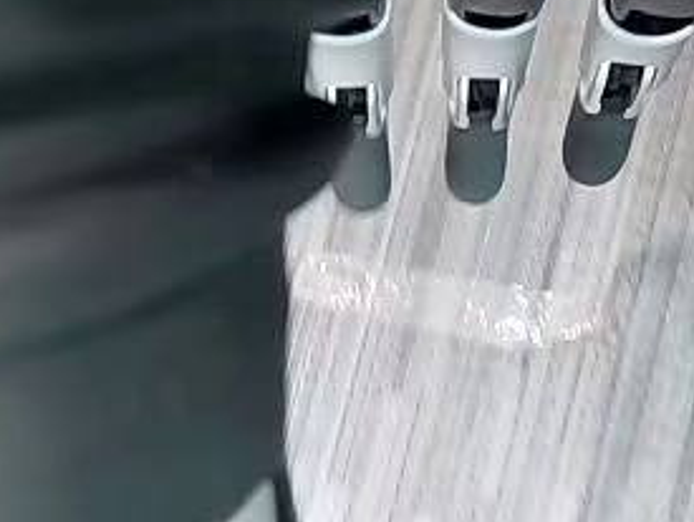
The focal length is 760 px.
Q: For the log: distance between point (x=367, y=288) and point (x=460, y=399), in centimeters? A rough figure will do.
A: 15
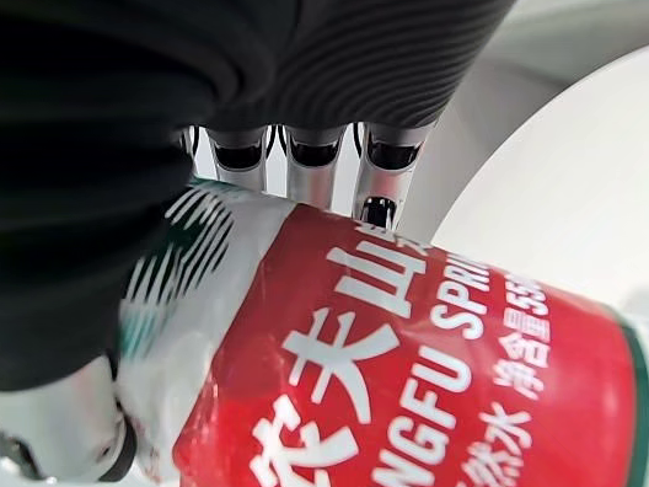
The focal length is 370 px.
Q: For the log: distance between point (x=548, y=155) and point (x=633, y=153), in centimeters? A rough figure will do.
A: 9
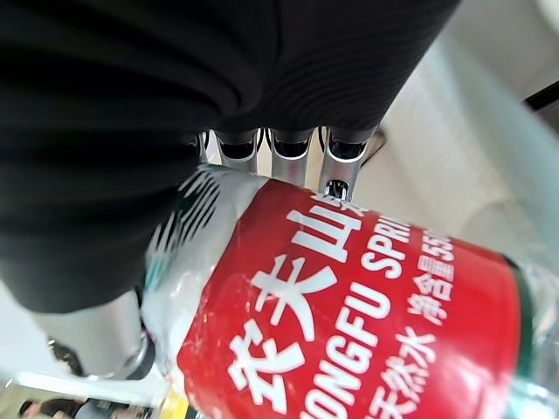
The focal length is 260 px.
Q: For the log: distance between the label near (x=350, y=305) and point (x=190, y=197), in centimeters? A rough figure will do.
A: 6
